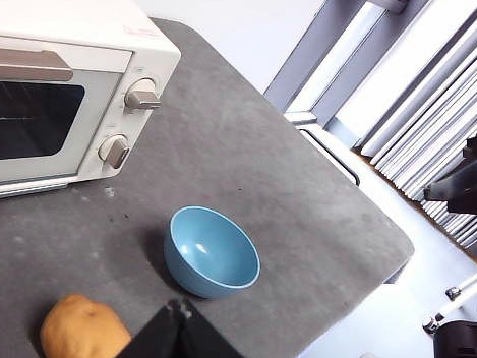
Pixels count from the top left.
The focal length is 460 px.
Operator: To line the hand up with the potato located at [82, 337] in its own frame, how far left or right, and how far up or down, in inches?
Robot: It's 3.1 in left and 6.0 in down in the gripper's frame.
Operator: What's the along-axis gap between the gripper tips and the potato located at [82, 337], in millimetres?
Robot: 218 mm forward.
